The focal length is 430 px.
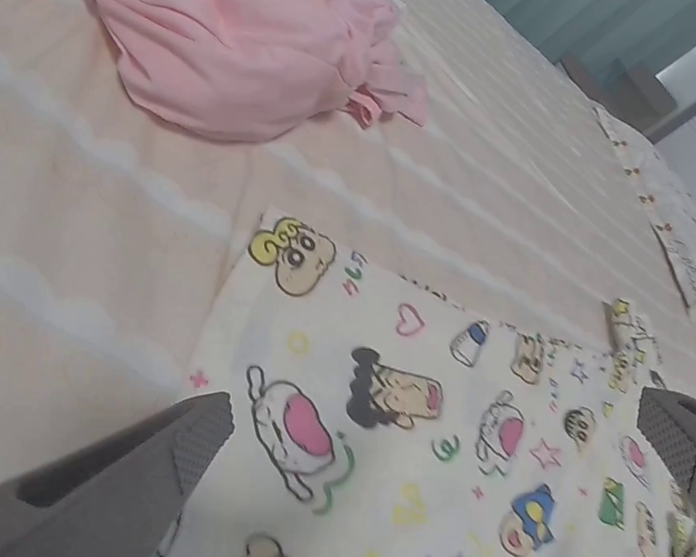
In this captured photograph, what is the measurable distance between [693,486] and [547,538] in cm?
22.3

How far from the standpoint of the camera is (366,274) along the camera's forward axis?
9.83 inches

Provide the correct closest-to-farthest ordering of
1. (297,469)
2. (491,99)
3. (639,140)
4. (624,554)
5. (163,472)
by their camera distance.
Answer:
(163,472)
(297,469)
(624,554)
(491,99)
(639,140)

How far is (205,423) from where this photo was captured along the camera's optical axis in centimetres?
9.6

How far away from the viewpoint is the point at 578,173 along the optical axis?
0.68m

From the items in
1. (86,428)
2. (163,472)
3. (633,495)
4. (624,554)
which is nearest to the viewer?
(163,472)

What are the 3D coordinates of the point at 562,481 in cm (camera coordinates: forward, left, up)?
(27.5, -14.4, -15.1)

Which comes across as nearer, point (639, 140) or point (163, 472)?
point (163, 472)

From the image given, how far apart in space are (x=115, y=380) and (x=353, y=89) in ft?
0.77

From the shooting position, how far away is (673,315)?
2.111 ft

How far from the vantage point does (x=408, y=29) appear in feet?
1.64

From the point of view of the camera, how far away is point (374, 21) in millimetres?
254

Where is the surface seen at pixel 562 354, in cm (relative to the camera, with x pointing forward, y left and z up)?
(34.5, -18.1, -7.2)

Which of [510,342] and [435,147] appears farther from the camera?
[435,147]

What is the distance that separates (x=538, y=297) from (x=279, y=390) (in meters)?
0.27

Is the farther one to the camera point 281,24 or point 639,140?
point 639,140

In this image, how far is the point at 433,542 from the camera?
198 millimetres

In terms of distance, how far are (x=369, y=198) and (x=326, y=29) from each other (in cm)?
12.0

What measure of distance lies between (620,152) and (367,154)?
1005 millimetres

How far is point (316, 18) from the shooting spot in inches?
8.70

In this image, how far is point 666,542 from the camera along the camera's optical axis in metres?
0.31

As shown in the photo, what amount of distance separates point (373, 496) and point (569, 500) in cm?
16.9

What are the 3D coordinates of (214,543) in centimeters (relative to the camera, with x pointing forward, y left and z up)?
(15.2, 5.2, -9.9)
